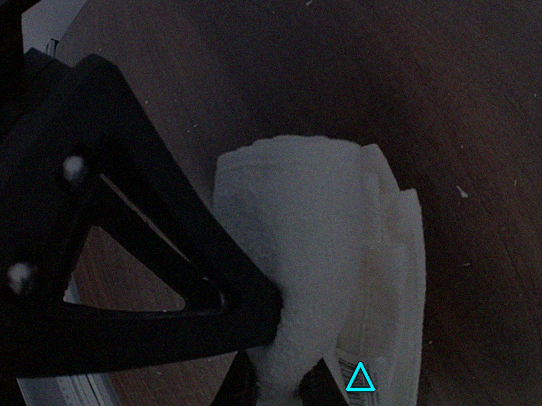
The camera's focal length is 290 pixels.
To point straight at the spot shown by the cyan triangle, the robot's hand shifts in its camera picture down.
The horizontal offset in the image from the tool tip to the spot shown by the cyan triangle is 32 millimetres right.
